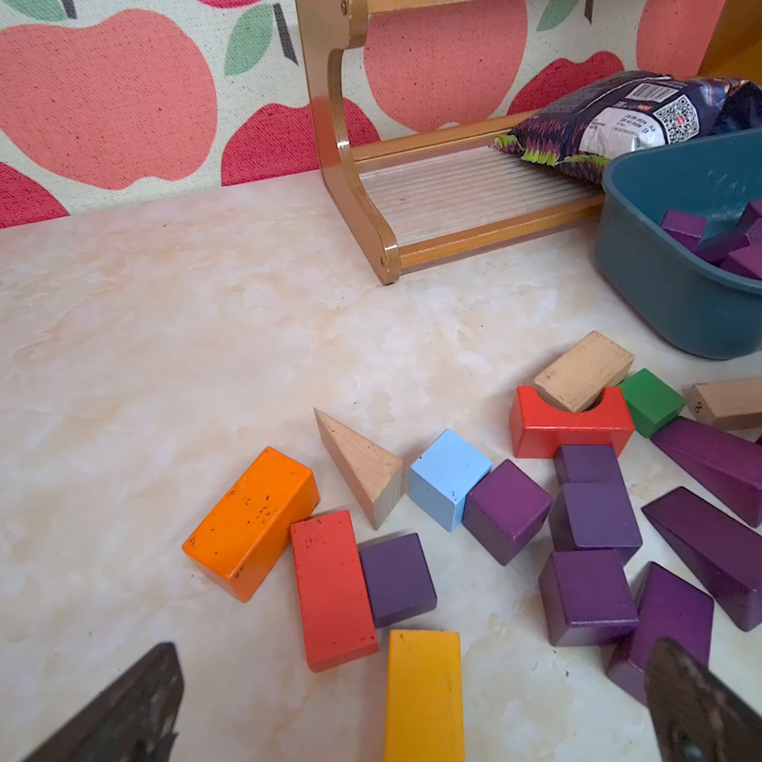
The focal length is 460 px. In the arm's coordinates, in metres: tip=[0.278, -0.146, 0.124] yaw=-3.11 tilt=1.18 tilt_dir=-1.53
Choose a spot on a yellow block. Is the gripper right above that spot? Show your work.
Yellow block: pixel (424, 723)
Where the gripper would land: (411, 731)
Gap right in the image ≈ 0.005 m
Gap up in the image ≈ 0.002 m
Image right, in the arm's axes = (cos(yaw), sin(yaw)) = (cos(-3.11), sin(-3.11)) = (-1.000, -0.032)
Image up, in the arm's axes = (-sin(yaw), cos(yaw)) = (0.032, -1.000)
Move = gap right × image right + gap up × image up = 0.005 × (-1.000, -0.032) + 0.002 × (0.032, -1.000) = (-0.005, -0.002) m
Target = tip + move = (0.278, -0.146) + (-0.005, -0.002) = (0.273, -0.148) m
Distance to move = √((-0.005)² + (-0.002)²) = 0.005 m
Lined up (within 0.02 m)? 0.005 < 0.02, so yes
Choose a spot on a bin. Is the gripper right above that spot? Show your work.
Bin: pixel (752, 311)
Where the gripper would land: (411, 731)
Gap right in the image ≈ 0.196 m
Gap up in the image ≈ 0.182 m
Image right, in the arm's axes = (cos(yaw), sin(yaw)) = (cos(-3.11), sin(-3.11)) = (-1.000, -0.032)
Image up, in the arm's axes = (-sin(yaw), cos(yaw)) = (0.032, -1.000)
Move = gap right × image right + gap up × image up = 0.196 × (-1.000, -0.032) + 0.182 × (0.032, -1.000) = (-0.190, -0.188) m
Target = tip + move = (0.278, -0.146) + (-0.190, -0.188) = (0.088, -0.334) m
Distance to move = √((-0.190)² + (-0.188)²) = 0.267 m
Lined up (within 0.02 m)? 0.267 ≥ 0.02, so no
